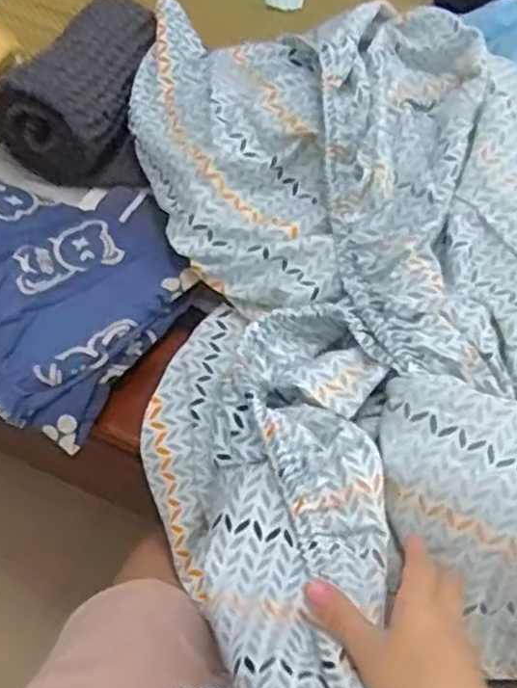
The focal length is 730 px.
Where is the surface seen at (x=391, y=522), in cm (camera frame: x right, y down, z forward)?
(9.1, 12.3, 49.5)

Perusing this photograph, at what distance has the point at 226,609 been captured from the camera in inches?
17.34

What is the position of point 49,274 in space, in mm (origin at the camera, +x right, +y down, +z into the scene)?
(-185, -61, 658)

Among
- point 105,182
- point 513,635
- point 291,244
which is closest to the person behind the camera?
point 513,635

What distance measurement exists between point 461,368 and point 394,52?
33.4 cm

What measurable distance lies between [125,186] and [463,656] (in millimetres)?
552

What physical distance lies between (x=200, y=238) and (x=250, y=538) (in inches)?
10.52

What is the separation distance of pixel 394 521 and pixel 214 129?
37.8 cm

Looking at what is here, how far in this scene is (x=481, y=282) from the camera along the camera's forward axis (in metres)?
0.59

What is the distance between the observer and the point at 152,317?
64.1cm

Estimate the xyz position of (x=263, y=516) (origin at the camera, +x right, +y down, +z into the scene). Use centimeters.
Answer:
(0.4, 11.8, 49.3)

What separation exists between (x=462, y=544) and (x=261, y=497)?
136 mm

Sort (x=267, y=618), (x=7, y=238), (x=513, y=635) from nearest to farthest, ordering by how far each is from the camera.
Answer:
(x=267, y=618), (x=513, y=635), (x=7, y=238)

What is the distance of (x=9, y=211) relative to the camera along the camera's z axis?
711 millimetres

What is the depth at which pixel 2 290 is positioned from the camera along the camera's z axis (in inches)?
25.34

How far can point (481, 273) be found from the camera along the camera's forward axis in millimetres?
596

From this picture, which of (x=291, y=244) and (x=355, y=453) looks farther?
(x=291, y=244)

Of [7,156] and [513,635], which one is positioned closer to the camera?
[513,635]

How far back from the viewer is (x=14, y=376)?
1.994 feet

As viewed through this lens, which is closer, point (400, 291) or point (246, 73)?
point (400, 291)

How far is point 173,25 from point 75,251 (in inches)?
10.31

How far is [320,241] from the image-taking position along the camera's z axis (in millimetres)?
612

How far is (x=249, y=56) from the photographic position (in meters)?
0.72
